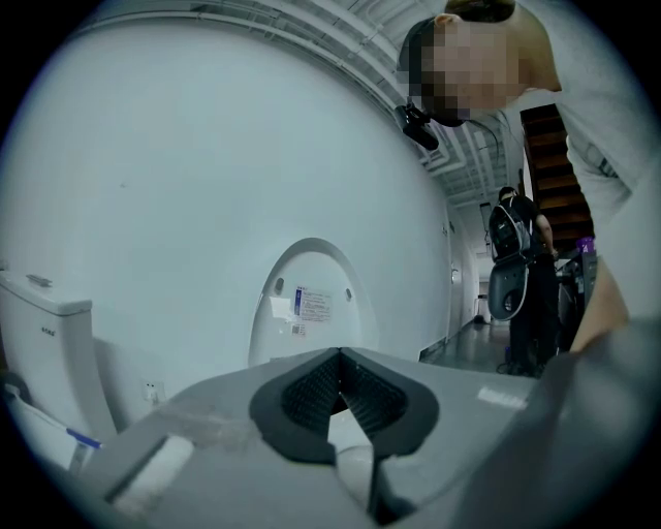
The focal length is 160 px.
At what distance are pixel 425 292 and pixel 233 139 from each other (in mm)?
1533

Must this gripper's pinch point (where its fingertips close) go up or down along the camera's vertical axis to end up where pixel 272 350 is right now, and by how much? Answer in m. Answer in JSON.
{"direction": "down", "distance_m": 0.168}

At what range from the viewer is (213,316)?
358 millimetres

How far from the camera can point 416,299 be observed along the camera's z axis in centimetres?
108.4

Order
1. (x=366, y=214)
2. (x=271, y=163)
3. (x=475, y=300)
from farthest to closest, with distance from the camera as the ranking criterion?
(x=475, y=300) → (x=366, y=214) → (x=271, y=163)

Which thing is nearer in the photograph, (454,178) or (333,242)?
(333,242)

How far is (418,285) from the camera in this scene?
1120 mm

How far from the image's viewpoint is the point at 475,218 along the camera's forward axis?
256.3 cm

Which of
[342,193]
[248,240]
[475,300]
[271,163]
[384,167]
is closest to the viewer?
[248,240]

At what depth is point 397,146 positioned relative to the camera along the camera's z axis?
119.9cm

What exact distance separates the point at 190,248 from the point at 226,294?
16.8cm

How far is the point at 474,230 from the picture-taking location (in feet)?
9.927

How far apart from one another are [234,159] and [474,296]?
5.565 meters

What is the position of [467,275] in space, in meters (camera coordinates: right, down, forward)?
(2.865, 0.146, 2.752)

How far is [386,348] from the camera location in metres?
0.821

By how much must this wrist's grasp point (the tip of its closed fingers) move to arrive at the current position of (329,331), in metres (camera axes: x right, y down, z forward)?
(-0.022, 0.157, 0.391)

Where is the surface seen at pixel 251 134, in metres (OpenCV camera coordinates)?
(-0.318, -0.517, 0.448)

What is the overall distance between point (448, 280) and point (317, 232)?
195.0cm

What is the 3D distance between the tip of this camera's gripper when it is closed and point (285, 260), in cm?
39.9

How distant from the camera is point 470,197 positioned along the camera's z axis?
207.1 cm

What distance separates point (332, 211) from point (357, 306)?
41.0cm

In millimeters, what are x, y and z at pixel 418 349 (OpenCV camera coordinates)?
(692, 665, 1099)

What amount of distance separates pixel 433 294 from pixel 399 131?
5.854 feet

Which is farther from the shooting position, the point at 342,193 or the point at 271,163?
the point at 342,193

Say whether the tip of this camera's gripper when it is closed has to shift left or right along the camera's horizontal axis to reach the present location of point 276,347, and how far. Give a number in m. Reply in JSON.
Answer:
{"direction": "left", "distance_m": 0.165}

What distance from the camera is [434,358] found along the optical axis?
130.8 centimetres
